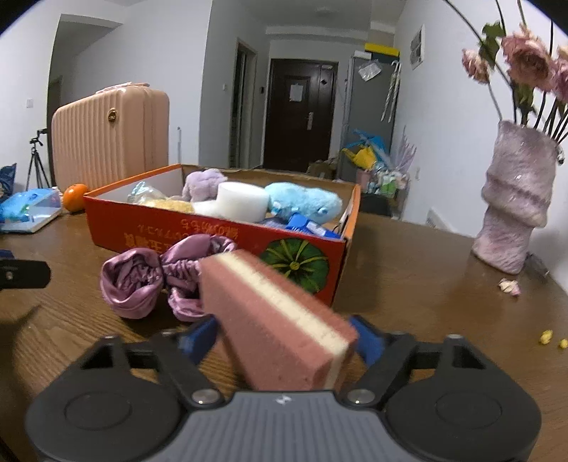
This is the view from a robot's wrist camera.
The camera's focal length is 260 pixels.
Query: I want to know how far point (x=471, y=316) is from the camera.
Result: Roughly 23.1 centimetres
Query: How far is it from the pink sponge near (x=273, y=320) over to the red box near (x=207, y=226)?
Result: Roughly 14.1 centimetres
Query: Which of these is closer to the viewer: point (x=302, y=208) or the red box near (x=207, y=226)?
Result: The red box near (x=207, y=226)
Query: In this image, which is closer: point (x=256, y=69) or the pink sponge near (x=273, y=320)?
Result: The pink sponge near (x=273, y=320)
